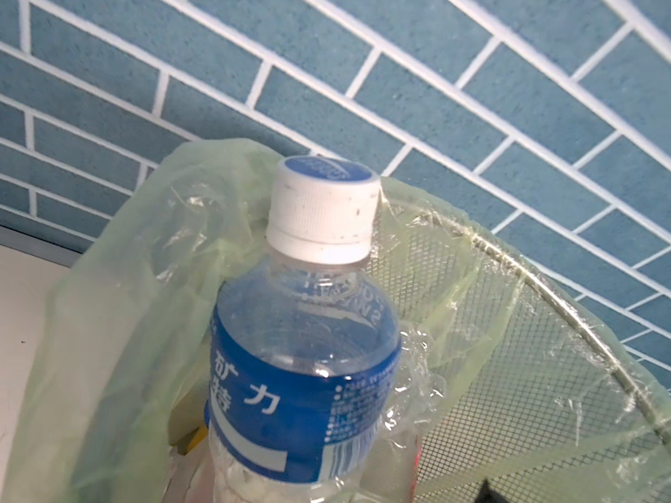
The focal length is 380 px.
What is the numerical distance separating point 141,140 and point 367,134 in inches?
7.34

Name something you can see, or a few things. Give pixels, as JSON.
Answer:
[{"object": "blue-label bottle", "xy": [302, 387]}]

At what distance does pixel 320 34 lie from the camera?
10.41 inches

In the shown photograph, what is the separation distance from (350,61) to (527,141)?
15.3 centimetres

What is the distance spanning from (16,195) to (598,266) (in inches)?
23.21

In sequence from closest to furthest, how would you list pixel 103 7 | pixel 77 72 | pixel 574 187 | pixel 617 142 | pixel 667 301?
pixel 103 7 → pixel 77 72 → pixel 617 142 → pixel 574 187 → pixel 667 301

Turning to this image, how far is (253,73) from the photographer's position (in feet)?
0.909

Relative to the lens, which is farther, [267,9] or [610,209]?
[610,209]

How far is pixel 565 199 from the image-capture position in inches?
14.53

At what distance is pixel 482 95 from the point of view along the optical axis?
0.984 feet

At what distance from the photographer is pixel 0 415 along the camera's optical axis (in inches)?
10.29

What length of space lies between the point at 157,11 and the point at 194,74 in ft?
0.134

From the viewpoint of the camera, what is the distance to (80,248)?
1.292ft

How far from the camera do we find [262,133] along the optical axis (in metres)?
0.309

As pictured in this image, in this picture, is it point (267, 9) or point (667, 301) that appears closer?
point (267, 9)

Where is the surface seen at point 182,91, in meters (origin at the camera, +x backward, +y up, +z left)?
(-0.282, 0.111, 0.117)

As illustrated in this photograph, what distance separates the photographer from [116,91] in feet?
0.915

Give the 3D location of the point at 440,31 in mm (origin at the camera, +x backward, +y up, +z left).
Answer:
(-269, 130, -64)
